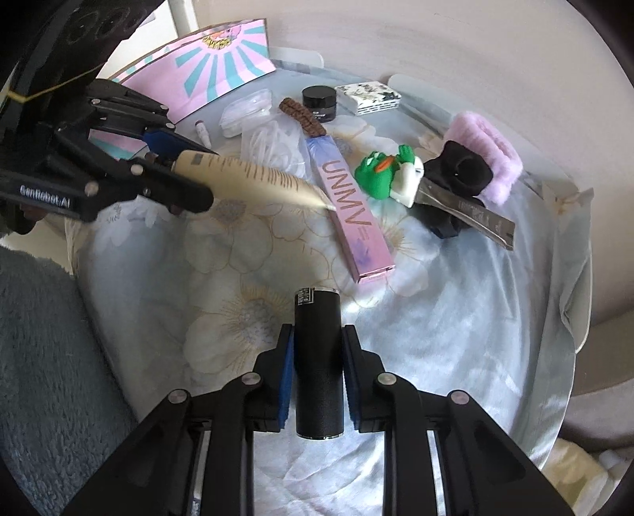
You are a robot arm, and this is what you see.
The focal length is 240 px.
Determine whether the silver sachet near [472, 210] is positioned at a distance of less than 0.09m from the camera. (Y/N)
N.
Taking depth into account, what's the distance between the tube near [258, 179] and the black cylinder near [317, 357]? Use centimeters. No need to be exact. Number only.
9
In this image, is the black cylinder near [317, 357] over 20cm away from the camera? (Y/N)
N.
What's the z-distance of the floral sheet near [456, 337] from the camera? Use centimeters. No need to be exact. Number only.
13
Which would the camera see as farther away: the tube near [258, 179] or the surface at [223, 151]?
surface at [223, 151]
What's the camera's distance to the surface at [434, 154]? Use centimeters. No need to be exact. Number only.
19
